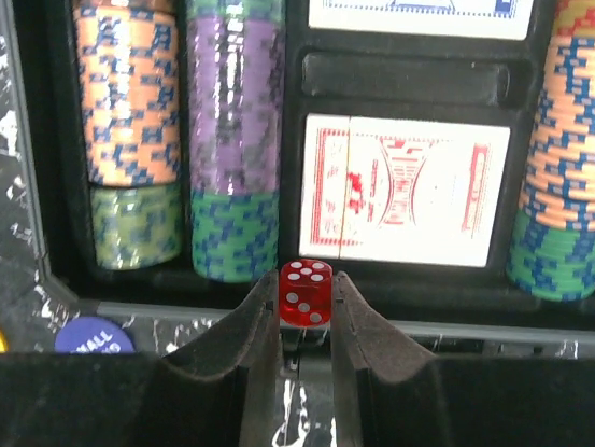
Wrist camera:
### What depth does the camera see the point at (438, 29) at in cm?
17.2

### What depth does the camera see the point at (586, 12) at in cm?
15.5

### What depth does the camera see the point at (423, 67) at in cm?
19.1

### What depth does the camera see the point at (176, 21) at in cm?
17.3

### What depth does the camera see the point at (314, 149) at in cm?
18.9

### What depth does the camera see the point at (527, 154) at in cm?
18.5

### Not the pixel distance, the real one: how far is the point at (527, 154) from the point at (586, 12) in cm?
5.8

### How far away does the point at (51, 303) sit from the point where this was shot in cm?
24.8

